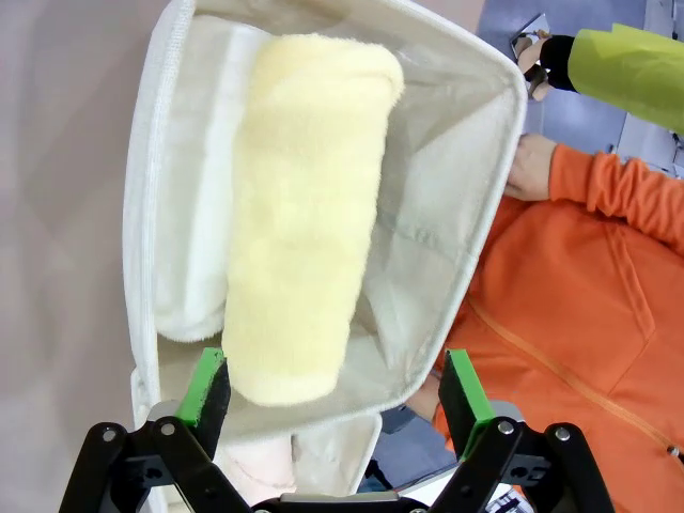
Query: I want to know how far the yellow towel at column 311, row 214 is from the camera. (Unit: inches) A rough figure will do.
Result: 7
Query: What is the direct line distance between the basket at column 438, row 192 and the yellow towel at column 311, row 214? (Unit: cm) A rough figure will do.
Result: 14
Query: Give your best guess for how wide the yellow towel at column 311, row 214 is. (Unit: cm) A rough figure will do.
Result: 7
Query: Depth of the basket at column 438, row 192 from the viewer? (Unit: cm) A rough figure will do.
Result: 29
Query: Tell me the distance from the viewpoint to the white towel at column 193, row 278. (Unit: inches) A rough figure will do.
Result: 8
